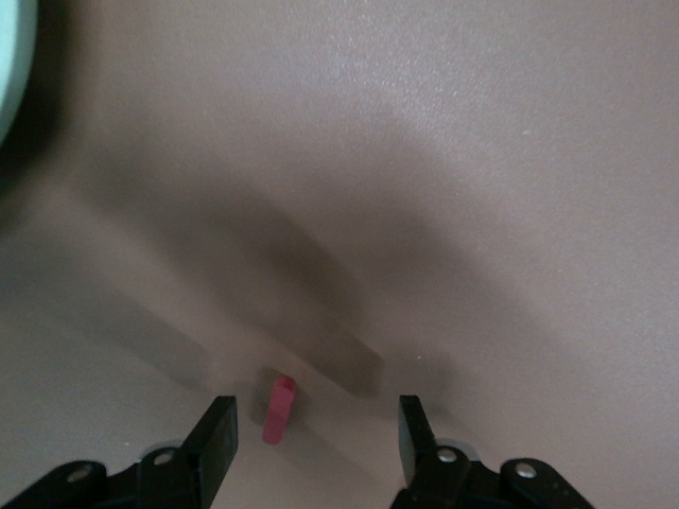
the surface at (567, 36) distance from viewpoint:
129 millimeters.
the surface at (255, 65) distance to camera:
135 millimeters.
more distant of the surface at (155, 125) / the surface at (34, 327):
The surface at (34, 327).
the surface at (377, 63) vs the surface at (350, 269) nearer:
The surface at (377, 63).
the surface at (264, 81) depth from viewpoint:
136 millimeters.
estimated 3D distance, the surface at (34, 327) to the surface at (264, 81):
135 millimeters.
